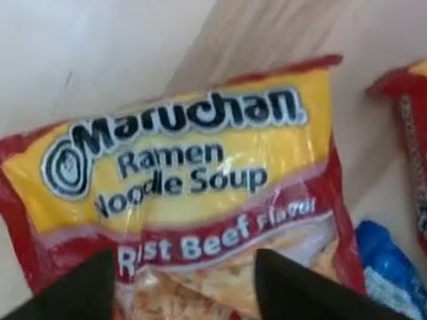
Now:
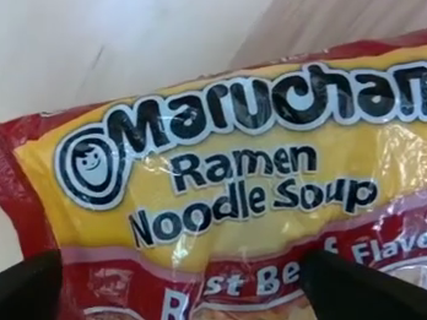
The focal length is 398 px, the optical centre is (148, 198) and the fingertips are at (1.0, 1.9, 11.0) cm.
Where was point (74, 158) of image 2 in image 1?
[58, 164]
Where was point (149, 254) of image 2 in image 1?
[107, 225]
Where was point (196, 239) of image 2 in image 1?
[137, 210]
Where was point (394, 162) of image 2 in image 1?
[275, 153]
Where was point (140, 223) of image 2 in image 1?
[100, 203]
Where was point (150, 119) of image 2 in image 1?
[101, 130]
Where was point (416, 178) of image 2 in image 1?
[291, 164]
